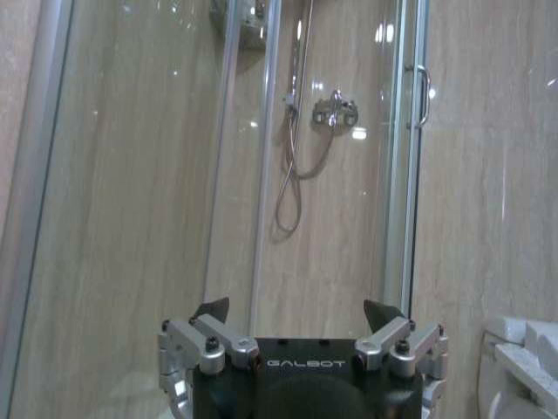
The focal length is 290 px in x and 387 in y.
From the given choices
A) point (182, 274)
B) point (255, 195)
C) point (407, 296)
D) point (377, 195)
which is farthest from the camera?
point (377, 195)

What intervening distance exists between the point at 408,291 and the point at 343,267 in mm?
429

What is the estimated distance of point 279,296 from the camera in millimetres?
1275

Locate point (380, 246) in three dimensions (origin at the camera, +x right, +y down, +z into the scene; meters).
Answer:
(0.423, 0.109, 1.246)

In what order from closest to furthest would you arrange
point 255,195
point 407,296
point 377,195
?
point 255,195 → point 407,296 → point 377,195

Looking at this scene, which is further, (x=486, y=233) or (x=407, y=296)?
(x=486, y=233)

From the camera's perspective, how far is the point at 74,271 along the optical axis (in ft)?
1.882

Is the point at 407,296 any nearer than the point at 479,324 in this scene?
Yes

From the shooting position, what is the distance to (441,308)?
3.927 ft

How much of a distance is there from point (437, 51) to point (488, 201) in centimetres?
55.0

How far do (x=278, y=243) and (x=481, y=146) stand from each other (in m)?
0.946

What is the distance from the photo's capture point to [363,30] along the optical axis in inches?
52.89

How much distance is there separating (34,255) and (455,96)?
1.514m

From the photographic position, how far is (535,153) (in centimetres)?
120.7

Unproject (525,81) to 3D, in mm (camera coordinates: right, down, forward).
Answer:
(1050, -429, 1237)

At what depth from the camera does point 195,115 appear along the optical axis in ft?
3.797

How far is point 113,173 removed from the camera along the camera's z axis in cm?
56.9

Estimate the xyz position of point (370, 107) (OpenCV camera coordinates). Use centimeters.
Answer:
(40.3, -36.5, 131.6)

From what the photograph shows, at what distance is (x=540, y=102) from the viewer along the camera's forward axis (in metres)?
1.221

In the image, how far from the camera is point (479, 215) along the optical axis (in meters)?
1.213

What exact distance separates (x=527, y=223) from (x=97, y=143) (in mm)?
1531

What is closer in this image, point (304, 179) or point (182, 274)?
point (182, 274)

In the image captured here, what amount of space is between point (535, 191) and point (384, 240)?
0.642 m
